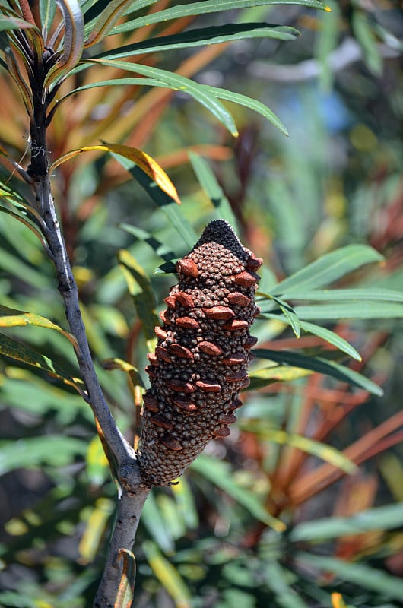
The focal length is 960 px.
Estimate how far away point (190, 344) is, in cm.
39.9
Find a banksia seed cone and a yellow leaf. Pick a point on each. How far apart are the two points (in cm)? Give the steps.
Banksia seed cone: pixel (200, 354), depth ≈ 40.0 cm
Yellow leaf: pixel (131, 156), depth ≈ 40.2 cm
Difference across the image ≈ 8.7 cm
Depth difference = 40.2 - 40.0 = 0.2 cm
Distance = √(difference across the image² + depth difference²) = √(8.7² + 0.2²) = 8.7 cm
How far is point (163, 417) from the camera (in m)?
0.407
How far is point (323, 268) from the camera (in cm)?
51.9
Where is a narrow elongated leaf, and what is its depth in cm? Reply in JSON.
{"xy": [204, 38], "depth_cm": 42.1}
